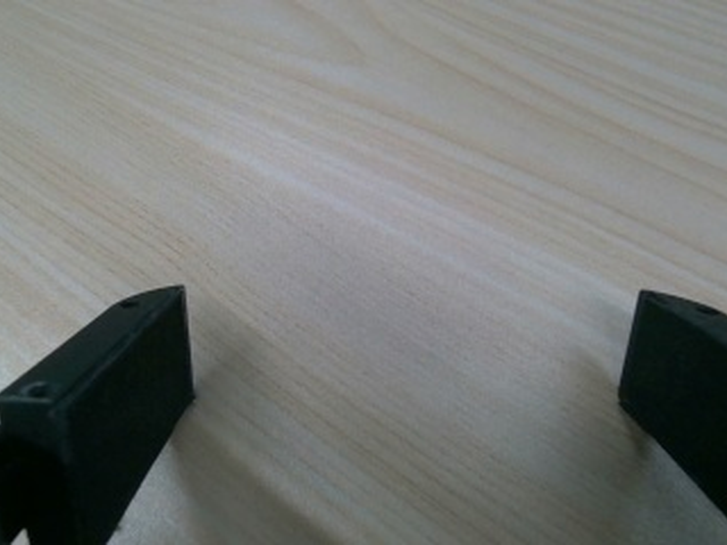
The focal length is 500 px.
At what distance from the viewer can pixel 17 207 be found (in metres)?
0.121

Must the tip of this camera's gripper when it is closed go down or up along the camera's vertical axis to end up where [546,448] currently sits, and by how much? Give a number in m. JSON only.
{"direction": "down", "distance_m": 0.028}

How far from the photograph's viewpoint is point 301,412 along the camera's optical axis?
9.9 cm

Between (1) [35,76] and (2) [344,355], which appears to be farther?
(1) [35,76]

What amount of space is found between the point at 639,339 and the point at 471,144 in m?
0.070

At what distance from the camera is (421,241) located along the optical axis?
4.63 inches

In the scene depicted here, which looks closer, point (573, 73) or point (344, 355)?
point (344, 355)

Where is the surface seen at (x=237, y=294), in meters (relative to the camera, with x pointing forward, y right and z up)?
(0.111, -0.028, -0.005)

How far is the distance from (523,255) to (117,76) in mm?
125

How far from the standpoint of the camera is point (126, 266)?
114 mm

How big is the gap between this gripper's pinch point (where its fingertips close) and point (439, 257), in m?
0.015

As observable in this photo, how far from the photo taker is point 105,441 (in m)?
0.063

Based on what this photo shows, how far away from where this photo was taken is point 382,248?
0.117m

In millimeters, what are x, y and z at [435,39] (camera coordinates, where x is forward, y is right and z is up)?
(152, 22, 72)

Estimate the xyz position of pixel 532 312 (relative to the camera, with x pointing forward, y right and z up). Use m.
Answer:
(0.109, 0.037, -0.009)

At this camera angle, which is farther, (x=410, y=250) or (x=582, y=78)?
(x=582, y=78)

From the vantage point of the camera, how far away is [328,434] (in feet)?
0.319

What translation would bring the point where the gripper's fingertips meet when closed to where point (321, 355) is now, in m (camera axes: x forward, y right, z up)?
(-0.008, -0.016, -0.011)

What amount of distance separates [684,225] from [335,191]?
86mm

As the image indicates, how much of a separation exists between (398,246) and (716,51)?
0.397 feet

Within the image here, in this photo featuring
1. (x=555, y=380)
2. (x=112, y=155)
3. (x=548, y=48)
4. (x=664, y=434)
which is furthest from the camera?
(x=548, y=48)

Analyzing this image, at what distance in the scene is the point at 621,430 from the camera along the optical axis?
98mm

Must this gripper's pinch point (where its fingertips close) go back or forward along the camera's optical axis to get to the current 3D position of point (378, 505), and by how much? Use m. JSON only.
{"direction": "back", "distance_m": 0.021}

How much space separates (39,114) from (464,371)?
13.3 centimetres

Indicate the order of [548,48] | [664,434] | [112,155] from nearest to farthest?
[664,434]
[112,155]
[548,48]

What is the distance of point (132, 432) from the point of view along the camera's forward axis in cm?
6.9

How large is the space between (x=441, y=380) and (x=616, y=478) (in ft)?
0.121
